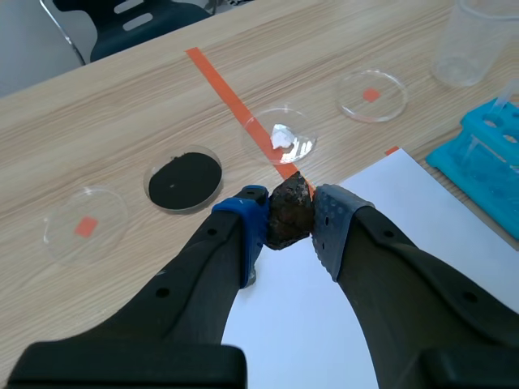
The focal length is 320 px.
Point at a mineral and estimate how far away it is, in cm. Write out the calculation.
Location: (289, 223)
Edge pixels: (269, 209), (314, 213)
Apparent size = sqrt((314 - 269)**2 + (213 - 209)**2) = 45 px
Physical size ~ 1.9 cm
Depth = focal length * physical size / apparent size = 320 * 1.9 / 45 = 13.5 cm
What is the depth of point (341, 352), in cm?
25.6
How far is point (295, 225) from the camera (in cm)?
13.3
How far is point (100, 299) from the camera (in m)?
0.292
